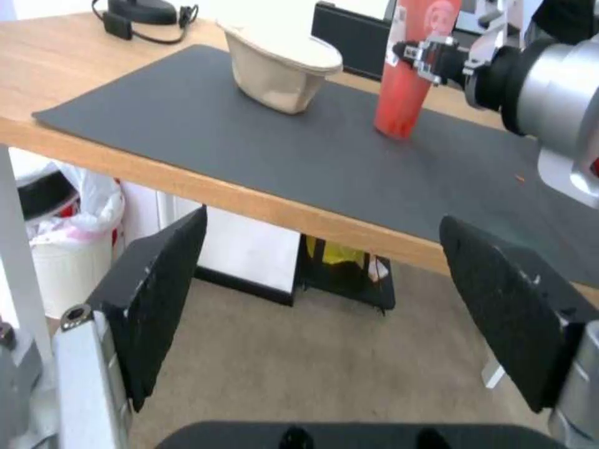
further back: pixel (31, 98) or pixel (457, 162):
Pixel (457, 162).
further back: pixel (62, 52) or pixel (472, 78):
Pixel (62, 52).
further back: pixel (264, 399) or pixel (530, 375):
Pixel (264, 399).
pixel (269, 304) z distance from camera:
124.4 cm.
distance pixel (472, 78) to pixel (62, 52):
54.3 cm.
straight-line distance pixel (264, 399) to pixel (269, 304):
32.2 cm.
